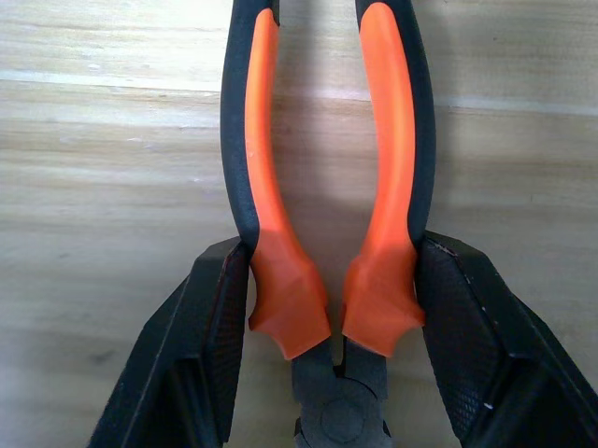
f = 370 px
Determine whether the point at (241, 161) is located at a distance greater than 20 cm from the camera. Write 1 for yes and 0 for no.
0
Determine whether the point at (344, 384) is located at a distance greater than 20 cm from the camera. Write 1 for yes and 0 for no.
0
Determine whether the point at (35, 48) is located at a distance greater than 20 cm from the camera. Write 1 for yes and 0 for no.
0
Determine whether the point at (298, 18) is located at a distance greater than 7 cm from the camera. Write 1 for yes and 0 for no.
1
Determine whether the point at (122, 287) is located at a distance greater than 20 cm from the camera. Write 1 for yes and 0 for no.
0
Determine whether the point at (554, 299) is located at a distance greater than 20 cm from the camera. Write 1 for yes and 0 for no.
0
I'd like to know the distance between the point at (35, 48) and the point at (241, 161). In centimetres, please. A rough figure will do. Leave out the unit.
9
